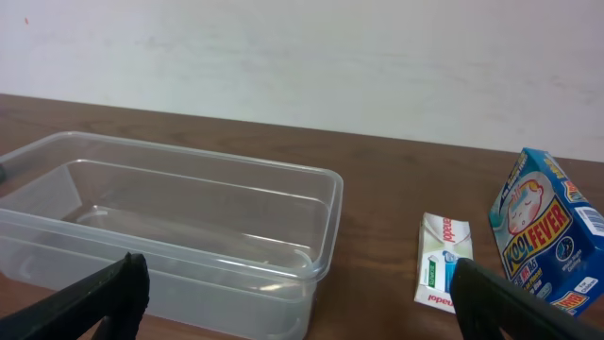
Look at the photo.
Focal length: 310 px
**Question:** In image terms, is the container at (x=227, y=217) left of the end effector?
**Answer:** yes

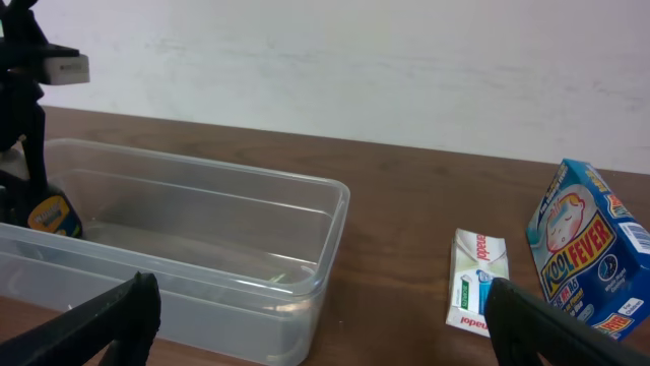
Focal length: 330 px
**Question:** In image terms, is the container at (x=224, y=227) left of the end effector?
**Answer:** yes

